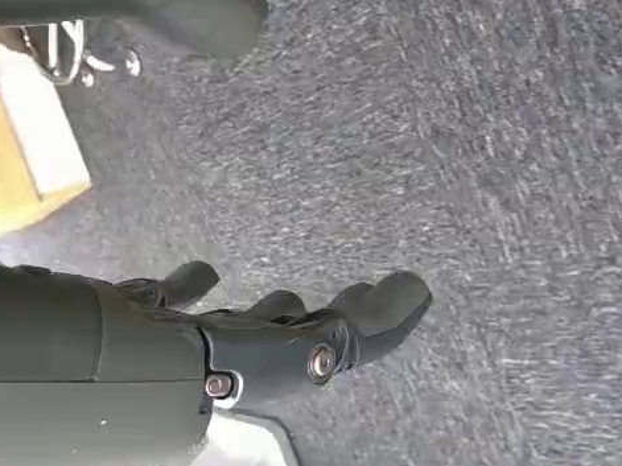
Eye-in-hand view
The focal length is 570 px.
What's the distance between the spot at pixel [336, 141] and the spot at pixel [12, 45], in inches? 32.3 in
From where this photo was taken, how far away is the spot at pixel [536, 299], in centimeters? 72.0 cm
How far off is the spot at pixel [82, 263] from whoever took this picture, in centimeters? 174.2 cm
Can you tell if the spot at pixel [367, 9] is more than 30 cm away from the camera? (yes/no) Yes
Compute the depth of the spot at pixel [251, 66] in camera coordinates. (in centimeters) 91.7 cm
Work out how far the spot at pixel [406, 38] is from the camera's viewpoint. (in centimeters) 70.9 cm
